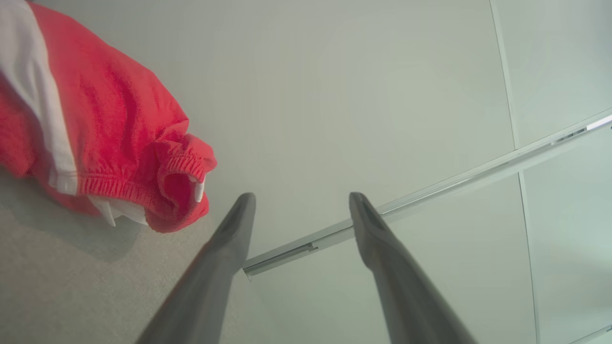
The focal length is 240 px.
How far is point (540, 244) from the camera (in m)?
0.81
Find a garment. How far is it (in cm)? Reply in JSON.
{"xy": [110, 119], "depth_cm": 17.9}
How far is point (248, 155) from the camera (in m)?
0.68
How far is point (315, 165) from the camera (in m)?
0.70
